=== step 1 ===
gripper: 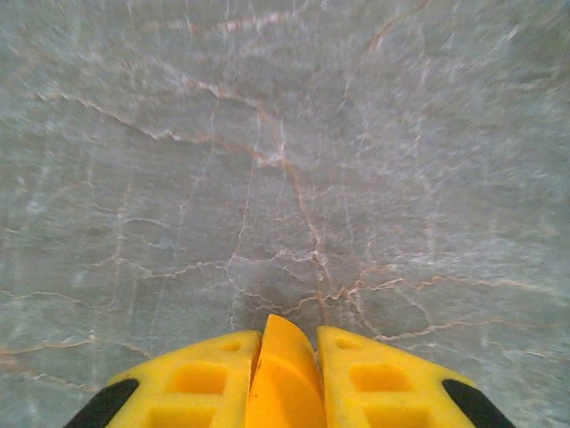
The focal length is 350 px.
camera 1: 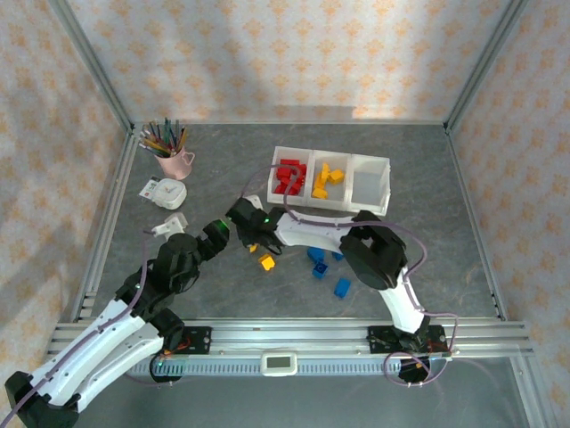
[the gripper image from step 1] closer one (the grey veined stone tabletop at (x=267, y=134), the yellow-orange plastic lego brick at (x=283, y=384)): the yellow-orange plastic lego brick
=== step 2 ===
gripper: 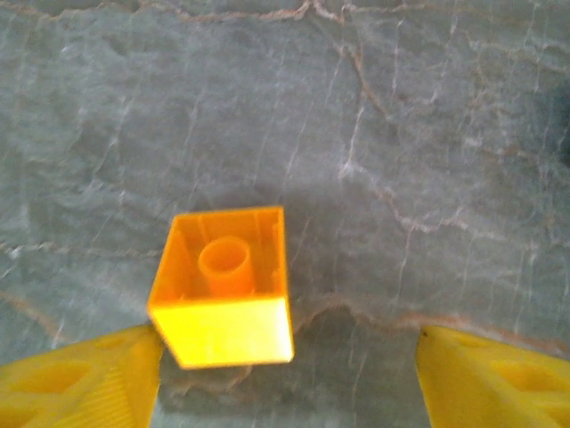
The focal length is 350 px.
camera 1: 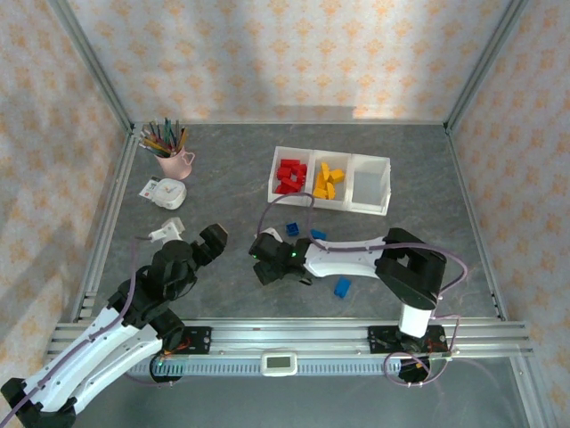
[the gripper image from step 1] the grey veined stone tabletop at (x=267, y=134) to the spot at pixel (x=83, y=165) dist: 7cm
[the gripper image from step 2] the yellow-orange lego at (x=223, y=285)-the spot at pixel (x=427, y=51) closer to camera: the yellow-orange lego at (x=223, y=285)
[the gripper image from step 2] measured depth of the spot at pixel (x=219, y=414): 11cm
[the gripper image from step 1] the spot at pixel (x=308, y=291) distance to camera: 12cm
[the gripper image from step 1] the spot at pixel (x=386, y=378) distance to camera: 7cm
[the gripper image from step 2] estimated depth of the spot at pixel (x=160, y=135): 11cm
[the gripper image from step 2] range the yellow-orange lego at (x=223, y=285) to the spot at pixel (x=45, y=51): 10cm
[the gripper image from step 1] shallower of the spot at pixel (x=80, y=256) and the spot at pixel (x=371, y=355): the spot at pixel (x=371, y=355)
